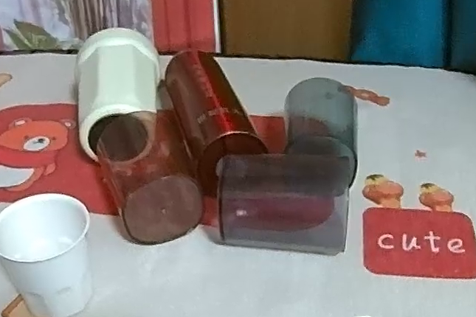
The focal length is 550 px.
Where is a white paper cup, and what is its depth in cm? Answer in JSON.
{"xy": [44, 262], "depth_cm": 30.5}
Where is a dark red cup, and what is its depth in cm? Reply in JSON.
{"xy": [214, 119], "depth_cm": 43.5}
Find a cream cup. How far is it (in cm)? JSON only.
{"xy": [116, 88], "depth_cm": 46.2}
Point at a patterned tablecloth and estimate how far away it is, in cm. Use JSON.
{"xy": [190, 311], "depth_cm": 34.7}
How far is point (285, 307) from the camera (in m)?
0.342
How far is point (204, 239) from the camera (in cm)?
40.2
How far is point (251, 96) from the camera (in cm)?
57.5
